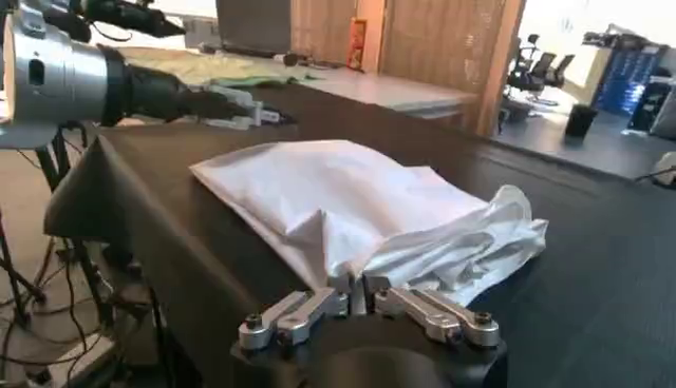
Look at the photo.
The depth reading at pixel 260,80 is ninety-six centimetres.
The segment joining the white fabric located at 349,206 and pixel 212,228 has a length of twelve centimetres.
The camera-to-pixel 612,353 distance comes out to twenty-two centimetres.
